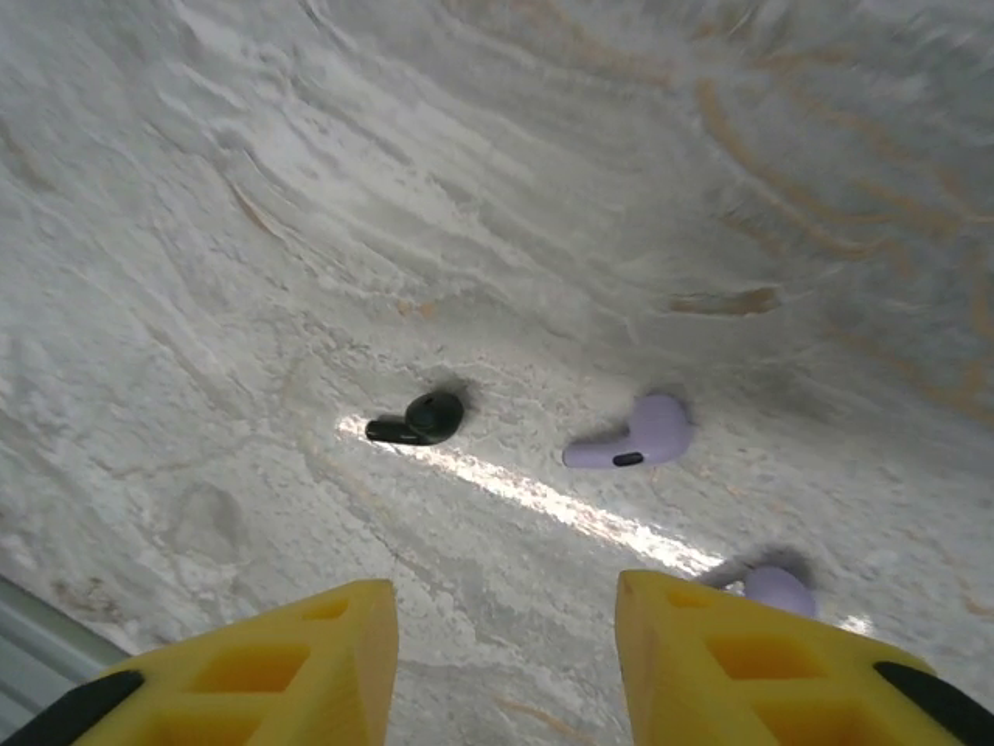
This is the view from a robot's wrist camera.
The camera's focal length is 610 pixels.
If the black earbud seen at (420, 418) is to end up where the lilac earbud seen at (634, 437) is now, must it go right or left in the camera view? right
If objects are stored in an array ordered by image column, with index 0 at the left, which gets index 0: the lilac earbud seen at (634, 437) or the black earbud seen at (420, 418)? the black earbud
